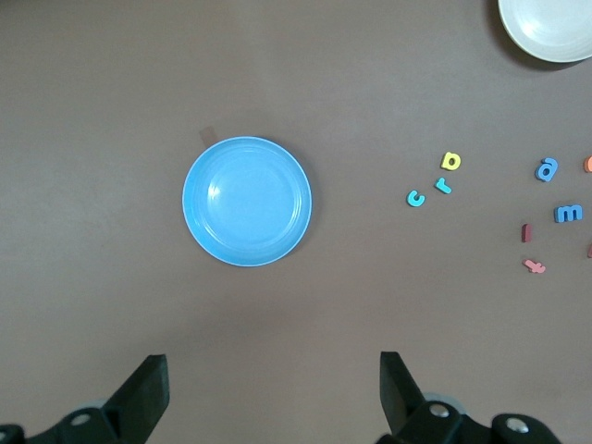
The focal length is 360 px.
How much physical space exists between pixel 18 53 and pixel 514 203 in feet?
2.623

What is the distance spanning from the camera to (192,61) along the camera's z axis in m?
0.539

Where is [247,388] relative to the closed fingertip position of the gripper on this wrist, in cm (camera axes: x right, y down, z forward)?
(-7.8, 21.7, 45.0)

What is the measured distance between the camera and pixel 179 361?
611 mm

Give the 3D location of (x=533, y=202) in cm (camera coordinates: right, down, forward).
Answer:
(36.7, -3.7, 55.6)

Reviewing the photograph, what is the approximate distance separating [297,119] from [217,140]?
12.7 cm

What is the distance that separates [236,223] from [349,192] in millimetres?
184

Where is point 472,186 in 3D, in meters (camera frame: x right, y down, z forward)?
(0.270, -0.062, 0.555)

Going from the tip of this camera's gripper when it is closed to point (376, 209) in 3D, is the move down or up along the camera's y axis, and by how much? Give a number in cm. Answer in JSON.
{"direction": "up", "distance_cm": 8.8}

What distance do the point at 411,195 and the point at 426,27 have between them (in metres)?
0.248

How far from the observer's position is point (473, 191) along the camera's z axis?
0.556 m

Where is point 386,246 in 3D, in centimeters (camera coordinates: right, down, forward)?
(13.9, 3.3, 57.2)

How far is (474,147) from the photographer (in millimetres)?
547

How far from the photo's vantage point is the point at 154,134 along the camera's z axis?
0.556 m

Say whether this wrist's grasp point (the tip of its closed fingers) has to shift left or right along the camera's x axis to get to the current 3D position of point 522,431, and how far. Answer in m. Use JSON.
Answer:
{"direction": "right", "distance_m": 0.068}

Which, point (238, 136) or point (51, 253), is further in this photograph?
point (51, 253)

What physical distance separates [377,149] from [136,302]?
1.531ft

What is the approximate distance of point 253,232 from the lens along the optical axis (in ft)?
1.867

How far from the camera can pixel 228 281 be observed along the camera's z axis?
23.13 inches

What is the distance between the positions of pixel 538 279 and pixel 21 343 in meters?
0.874

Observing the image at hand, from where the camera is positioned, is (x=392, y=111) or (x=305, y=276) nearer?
(x=392, y=111)

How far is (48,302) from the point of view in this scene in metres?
0.602

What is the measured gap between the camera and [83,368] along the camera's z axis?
618 mm

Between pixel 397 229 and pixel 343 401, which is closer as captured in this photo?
pixel 397 229

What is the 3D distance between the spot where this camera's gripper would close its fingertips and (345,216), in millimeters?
418
